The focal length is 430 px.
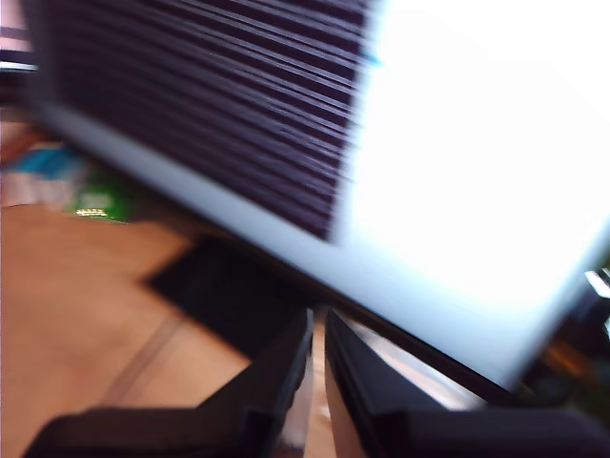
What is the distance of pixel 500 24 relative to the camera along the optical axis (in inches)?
8.79

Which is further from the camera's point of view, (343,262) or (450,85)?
(343,262)

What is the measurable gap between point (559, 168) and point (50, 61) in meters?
0.483

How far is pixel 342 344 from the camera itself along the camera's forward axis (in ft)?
0.340

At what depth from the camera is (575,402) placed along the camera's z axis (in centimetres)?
38.1

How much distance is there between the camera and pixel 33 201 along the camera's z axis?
1.927 feet

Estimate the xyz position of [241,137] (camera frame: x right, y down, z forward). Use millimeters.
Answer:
(-57, -75, 356)

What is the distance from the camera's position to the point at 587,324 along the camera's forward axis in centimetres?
37.1

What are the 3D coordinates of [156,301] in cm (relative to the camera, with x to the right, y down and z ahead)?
(-17.5, 8.2, 49.6)

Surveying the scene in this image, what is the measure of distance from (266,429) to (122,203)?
0.586 metres

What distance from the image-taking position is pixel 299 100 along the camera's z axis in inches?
12.17

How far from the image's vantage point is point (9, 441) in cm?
37.0

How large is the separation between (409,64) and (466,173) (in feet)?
0.243

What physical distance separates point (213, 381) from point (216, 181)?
0.198 m

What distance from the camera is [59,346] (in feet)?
1.447

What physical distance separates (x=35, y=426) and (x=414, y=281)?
35.2 cm

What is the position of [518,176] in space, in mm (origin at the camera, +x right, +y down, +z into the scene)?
(120, -31, 252)

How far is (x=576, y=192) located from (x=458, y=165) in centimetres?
6.4

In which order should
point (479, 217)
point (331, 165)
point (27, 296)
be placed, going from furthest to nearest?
point (27, 296), point (331, 165), point (479, 217)

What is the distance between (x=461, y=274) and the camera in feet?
0.985

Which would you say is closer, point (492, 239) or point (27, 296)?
point (492, 239)

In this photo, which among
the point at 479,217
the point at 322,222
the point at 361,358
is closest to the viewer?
the point at 361,358

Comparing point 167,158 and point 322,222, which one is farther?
point 167,158
